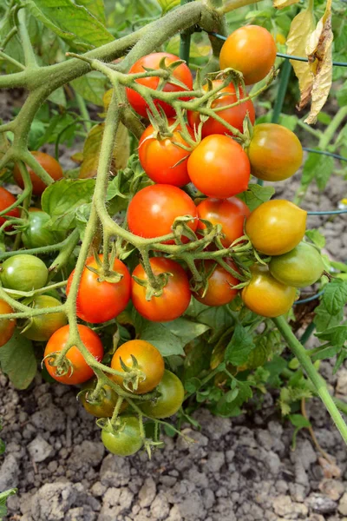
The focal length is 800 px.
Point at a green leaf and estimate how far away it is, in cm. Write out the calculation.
Pixel: (169, 333)
Edges: (136, 332), (206, 330)
Size in the image = √((206 - 136)² + (332 - 330)²) = 70 px
Real size ≈ 5.1 cm
Depth = focal length × real size / size in the image = 800 × 5.1 / 70 = 58.3 cm
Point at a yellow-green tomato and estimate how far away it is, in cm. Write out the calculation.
Pixel: (276, 227)
Edges: (250, 238), (306, 214)
Size in the image = √((306 - 250)² + (238 - 214)²) = 61 px
Real size ≈ 3.9 cm
Depth = focal length × real size / size in the image = 800 × 3.9 / 61 = 51.1 cm
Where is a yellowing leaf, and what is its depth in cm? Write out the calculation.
Pixel: (300, 50)
Edges: (301, 11), (302, 107)
Size in the image = √((302 - 301)² + (107 - 11)²) = 96 px
Real size ≈ 7.0 cm
Depth = focal length × real size / size in the image = 800 × 7.0 / 96 = 58.3 cm
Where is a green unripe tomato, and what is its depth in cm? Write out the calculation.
Pixel: (297, 266)
Edges: (270, 271), (322, 261)
Size in the image = √((322 - 270)² + (271 - 261)²) = 53 px
Real size ≈ 3.5 cm
Depth = focal length × real size / size in the image = 800 × 3.5 / 53 = 52.8 cm
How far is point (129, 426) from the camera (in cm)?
55.0
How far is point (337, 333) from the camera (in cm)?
59.5
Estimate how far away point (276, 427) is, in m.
0.708
